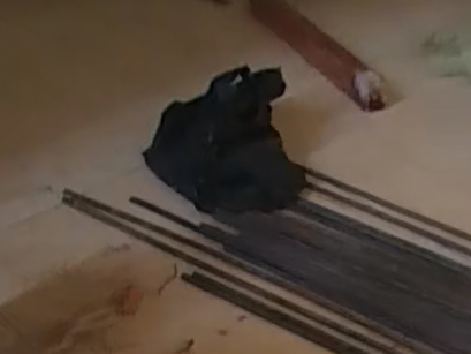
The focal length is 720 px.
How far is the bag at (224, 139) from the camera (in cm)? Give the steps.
Endpoints: (146, 165), (299, 166)
True size ≈ 22.5 cm
Size in pixels = √((299 - 146)² + (166 - 165)²) = 153 px
Depth = focal length × true size / size in pixels = 720 × 22.5 / 153 = 105.9 cm
